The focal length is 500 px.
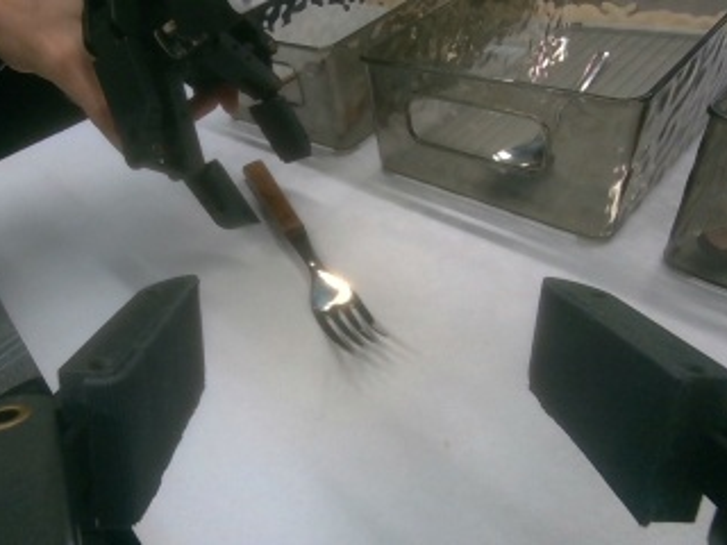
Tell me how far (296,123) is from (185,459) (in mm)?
202

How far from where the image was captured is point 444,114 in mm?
306

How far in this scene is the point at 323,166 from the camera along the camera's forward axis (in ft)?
1.151

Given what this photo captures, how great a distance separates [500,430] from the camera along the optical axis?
0.194 m

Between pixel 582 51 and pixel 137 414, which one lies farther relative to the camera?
pixel 582 51

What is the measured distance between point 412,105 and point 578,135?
101mm

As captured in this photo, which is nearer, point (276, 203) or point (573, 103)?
point (573, 103)

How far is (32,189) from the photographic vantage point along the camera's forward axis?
400 mm

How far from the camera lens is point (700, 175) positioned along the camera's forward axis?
20.5 centimetres

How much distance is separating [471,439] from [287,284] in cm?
12.6

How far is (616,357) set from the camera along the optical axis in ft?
0.263

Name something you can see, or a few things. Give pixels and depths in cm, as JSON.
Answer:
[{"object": "tines", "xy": [346, 316], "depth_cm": 24.4}]

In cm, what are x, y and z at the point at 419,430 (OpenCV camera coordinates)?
(2.2, 6.3, 19.8)

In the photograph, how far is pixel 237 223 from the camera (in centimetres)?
26.1

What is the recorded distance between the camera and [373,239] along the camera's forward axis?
286 millimetres

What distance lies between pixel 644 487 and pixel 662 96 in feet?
0.632

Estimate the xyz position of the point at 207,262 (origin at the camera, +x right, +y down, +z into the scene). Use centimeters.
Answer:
(-9.5, -0.6, 29.3)

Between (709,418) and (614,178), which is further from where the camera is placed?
(614,178)
